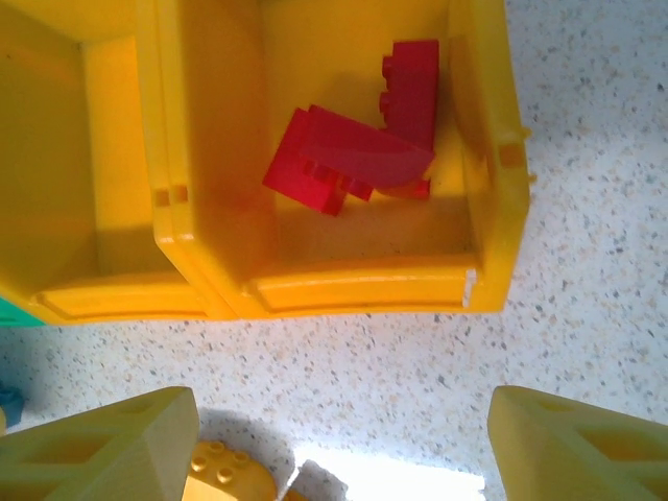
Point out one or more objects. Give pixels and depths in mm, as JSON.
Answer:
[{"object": "yellow lego", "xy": [224, 475], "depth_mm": 212}]

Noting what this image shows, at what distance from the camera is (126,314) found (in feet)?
0.70

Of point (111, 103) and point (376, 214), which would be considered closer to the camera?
point (376, 214)

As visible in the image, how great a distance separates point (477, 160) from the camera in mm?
150

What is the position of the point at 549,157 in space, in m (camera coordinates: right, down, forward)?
(0.100, -0.046, 0.190)

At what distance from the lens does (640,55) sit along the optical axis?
17.9 cm

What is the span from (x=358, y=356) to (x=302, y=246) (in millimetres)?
66

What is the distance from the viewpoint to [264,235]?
20.4 cm

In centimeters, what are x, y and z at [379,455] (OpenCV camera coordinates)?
(2.3, 10.7, 21.7)

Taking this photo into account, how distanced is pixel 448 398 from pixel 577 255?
9.3cm

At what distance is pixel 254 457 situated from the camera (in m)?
0.24

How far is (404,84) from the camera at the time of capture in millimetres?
172

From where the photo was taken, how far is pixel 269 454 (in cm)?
23.3

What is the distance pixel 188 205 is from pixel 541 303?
0.16 meters

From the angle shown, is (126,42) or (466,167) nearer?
(466,167)

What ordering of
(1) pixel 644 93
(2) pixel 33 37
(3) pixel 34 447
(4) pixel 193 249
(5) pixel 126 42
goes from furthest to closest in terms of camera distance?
(5) pixel 126 42, (2) pixel 33 37, (1) pixel 644 93, (4) pixel 193 249, (3) pixel 34 447

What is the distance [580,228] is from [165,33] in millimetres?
194

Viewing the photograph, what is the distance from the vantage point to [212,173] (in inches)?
6.36
